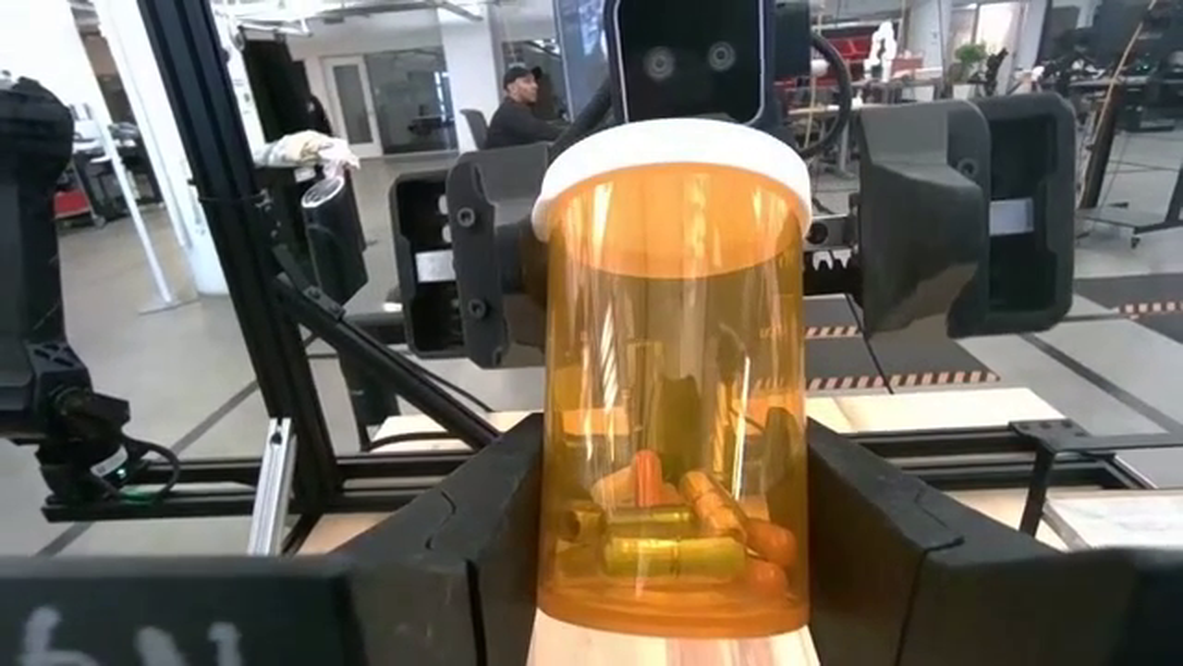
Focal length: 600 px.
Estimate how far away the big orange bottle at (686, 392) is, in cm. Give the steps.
True size ~ 4.0 cm
Edges: (546, 392), (804, 392)
Apparent size = 804 - 546 = 258 px
Depth = focal length * true size / apparent size = 600 * 4.0 / 258 = 9.3 cm
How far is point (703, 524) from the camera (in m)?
0.081
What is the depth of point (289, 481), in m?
0.525
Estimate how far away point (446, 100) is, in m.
4.321
